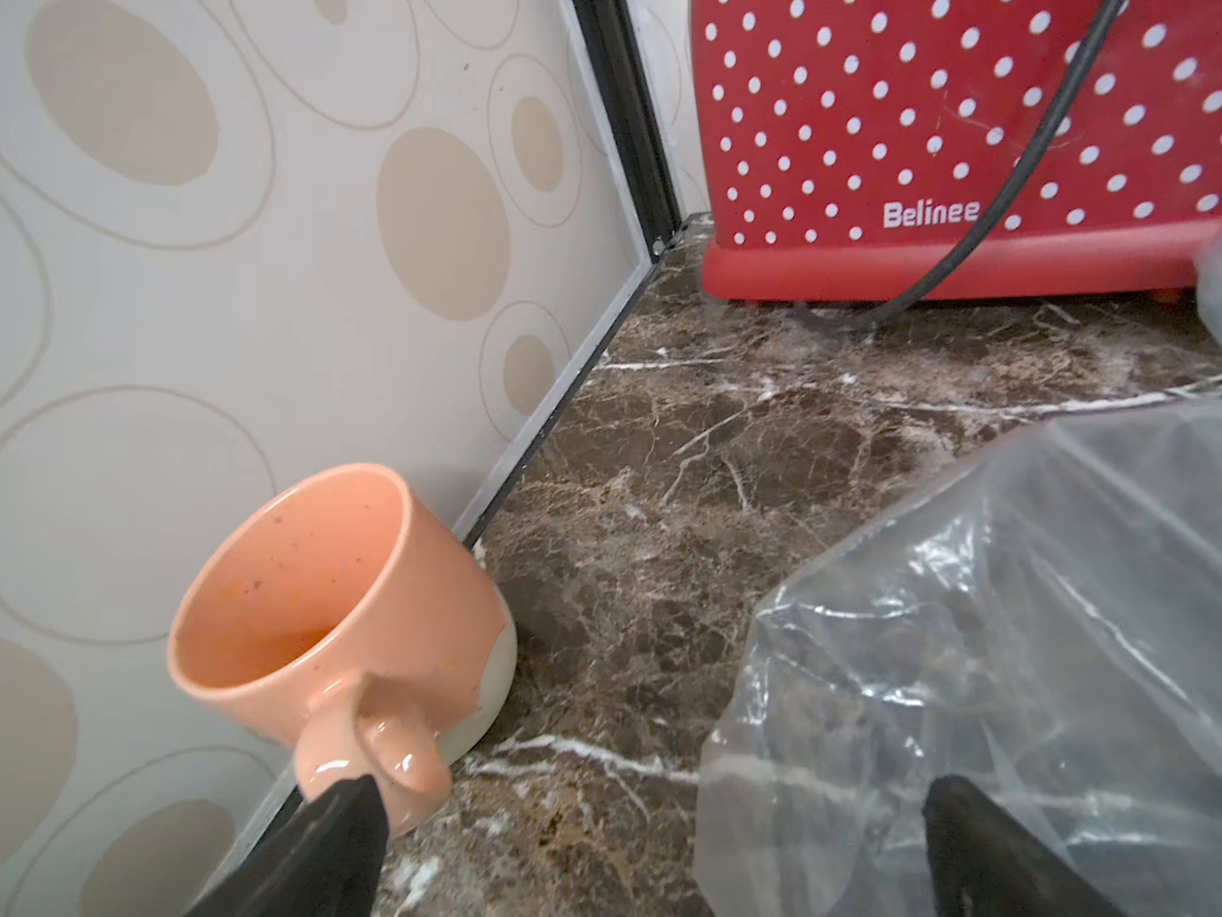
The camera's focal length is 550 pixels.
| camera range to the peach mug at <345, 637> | 16 cm. |
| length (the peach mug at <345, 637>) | 12 cm. |
